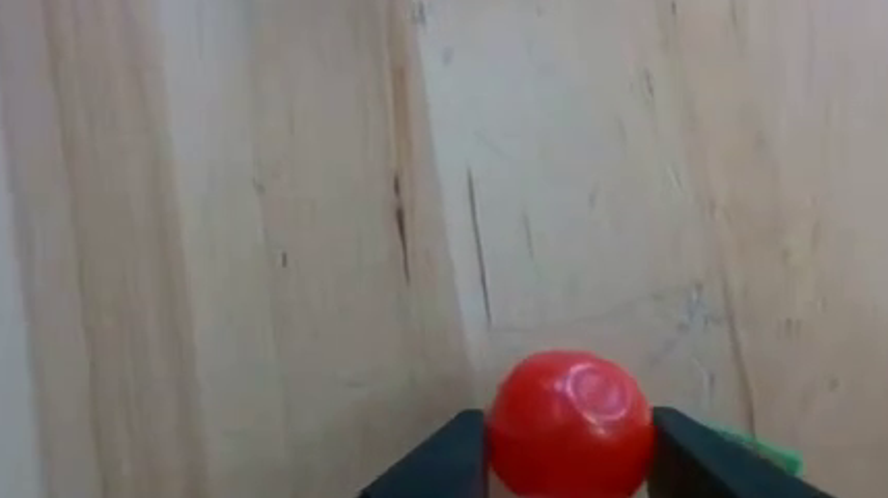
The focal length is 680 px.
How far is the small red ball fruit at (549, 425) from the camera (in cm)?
9.7
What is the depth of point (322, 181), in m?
0.113
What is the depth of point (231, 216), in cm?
11.1
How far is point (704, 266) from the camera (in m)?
0.114
